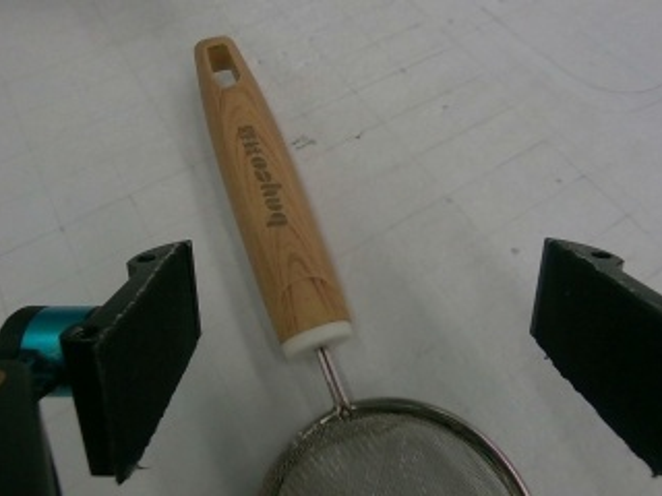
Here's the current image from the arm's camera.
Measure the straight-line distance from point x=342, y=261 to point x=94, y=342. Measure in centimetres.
9.3 cm

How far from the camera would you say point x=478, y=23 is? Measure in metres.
0.203 m

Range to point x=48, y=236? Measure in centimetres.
14.7 cm

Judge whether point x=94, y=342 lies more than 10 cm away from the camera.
no

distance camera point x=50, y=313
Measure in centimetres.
7.4 cm

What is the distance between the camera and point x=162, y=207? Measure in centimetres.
15.3 cm

